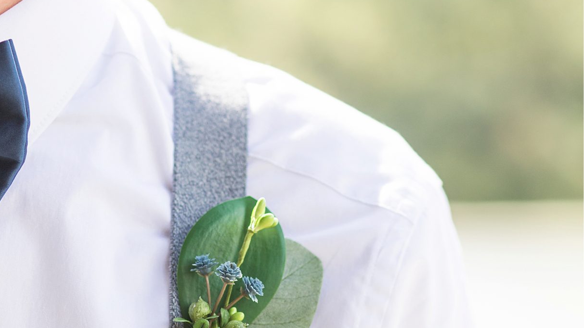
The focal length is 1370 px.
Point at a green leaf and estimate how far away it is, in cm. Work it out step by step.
Position in the image: (227, 248)
Edges: (182, 246), (284, 261)
Size in pixels = √((284 - 182)² + (261 - 246)²) = 103 px
True size ≈ 4.6 cm
Depth = focal length · true size / size in pixels = 1370 · 4.6 / 103 = 61.2 cm
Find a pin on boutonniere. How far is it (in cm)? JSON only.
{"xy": [238, 291], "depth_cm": 61.3}
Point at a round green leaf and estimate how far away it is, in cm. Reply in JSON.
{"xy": [289, 302], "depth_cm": 62.0}
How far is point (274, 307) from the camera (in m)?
0.618
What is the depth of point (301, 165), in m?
0.649
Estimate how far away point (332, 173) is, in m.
0.650
